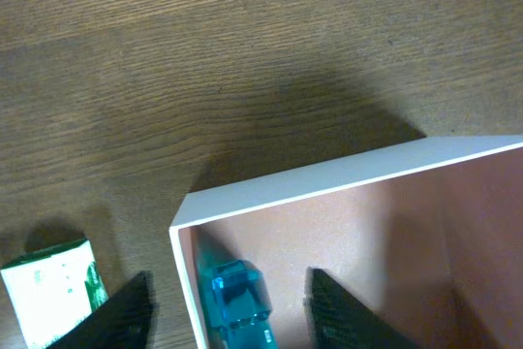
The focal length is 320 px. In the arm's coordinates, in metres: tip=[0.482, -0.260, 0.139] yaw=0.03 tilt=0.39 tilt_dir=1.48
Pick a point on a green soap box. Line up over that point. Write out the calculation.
Green soap box: at (51, 279)
Going straight down, the gripper lands at: (223, 206)
Offset right in the picture ≈ -0.115 m
Offset up in the picture ≈ -0.045 m
Picture right, in the arm's axes = (cos(yaw), sin(yaw)) = (cos(0.03), sin(0.03)) = (1.000, 0.030)
Picture up, in the arm's axes = (-sin(yaw), cos(yaw)) = (-0.030, 1.000)
Move = offset right · picture right + offset up · picture up = -0.115 · (1.000, 0.030) + (-0.045) · (-0.030, 1.000) = (-0.114, -0.048) m
New position = tip + move = (0.482, -0.260) + (-0.114, -0.048) = (0.368, -0.308) m
Distance to move = √((-0.114)² + (-0.048)²) = 0.124 m
Lined up already (within 0.02 m)? 0.124 ≥ 0.02, so no
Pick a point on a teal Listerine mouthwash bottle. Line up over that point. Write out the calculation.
Teal Listerine mouthwash bottle: at (238, 314)
Going straight down, the gripper lands at: (223, 206)
Offset right in the picture ≈ 0.007 m
Offset up in the picture ≈ -0.046 m
Picture right, in the arm's axes = (cos(yaw), sin(yaw)) = (cos(0.03), sin(0.03)) = (1.000, 0.030)
Picture up, in the arm's axes = (-sin(yaw), cos(yaw)) = (-0.030, 1.000)
Move = offset right · picture right + offset up · picture up = 0.007 · (1.000, 0.030) + (-0.046) · (-0.030, 1.000) = (0.008, -0.046) m
New position = tip + move = (0.482, -0.260) + (0.008, -0.046) = (0.490, -0.306) m
Distance to move = √(0.008² + (-0.046)²) = 0.047 m
Lined up already (within 0.02 m)? 0.047 ≥ 0.02, so no
